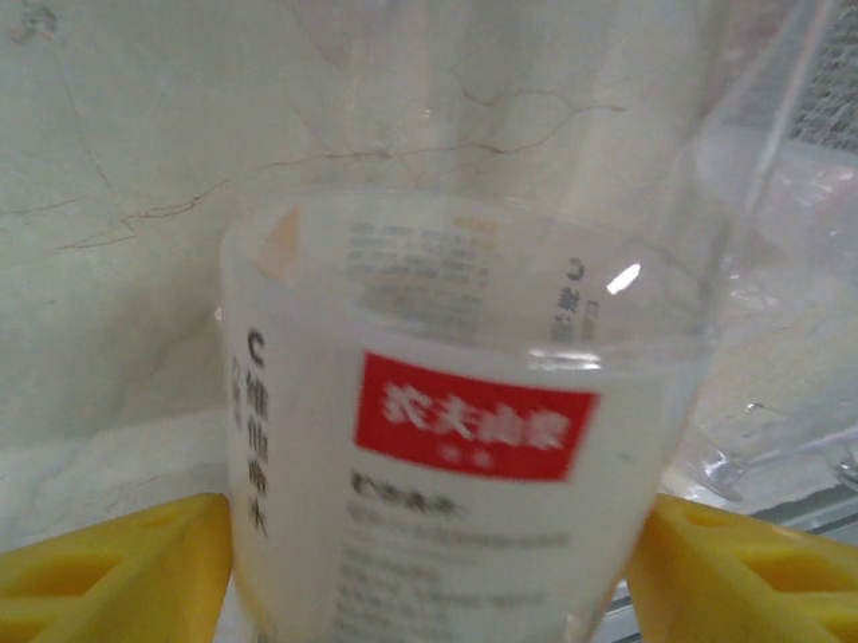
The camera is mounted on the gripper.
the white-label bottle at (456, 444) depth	5.0 cm
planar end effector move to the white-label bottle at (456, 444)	right: 0.2 cm, then up: 4.0 cm
